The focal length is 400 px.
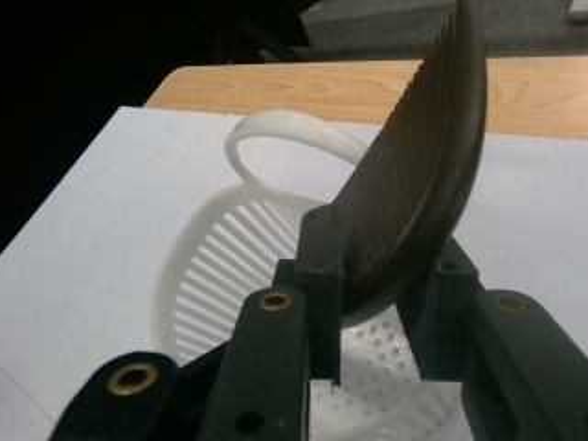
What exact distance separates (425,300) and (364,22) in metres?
1.629

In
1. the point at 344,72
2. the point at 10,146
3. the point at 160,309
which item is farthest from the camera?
the point at 10,146

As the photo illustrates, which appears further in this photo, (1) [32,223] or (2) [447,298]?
(1) [32,223]

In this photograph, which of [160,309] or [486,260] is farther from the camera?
[486,260]

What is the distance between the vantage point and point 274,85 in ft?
1.468

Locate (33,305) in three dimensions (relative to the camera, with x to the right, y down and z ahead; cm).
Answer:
(-24.1, 8.0, 39.3)

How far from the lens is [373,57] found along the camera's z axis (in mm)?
1362

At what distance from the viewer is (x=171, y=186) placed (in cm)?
39.6

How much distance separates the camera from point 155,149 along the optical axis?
0.447m

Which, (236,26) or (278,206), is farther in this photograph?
(236,26)

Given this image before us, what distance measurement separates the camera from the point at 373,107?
356mm

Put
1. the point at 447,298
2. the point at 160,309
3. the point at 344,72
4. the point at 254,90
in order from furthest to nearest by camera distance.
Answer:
the point at 254,90 > the point at 344,72 > the point at 160,309 > the point at 447,298

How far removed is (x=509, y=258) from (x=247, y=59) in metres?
1.430

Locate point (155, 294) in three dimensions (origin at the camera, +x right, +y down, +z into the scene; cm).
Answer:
(-6.3, 3.4, 18.9)

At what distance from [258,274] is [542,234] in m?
0.166

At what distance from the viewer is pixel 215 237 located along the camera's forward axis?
0.708 feet

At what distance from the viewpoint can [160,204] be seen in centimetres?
38.9

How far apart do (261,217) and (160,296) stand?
0.064 meters

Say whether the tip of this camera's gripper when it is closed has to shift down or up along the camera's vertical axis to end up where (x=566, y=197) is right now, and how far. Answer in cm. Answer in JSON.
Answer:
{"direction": "up", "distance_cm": 2.0}

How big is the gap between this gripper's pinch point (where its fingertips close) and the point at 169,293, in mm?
118

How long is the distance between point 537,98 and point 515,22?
111.4 centimetres

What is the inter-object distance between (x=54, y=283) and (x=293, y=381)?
412 mm

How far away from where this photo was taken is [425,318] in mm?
77

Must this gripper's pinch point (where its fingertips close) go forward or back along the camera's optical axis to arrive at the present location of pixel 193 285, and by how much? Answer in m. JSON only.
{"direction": "forward", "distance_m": 0.098}

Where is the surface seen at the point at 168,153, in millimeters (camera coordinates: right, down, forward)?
(-130, -70, 430)

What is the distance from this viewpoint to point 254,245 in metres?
0.234

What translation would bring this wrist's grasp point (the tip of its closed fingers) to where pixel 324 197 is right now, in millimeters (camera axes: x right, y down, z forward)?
(4, -24, 190)
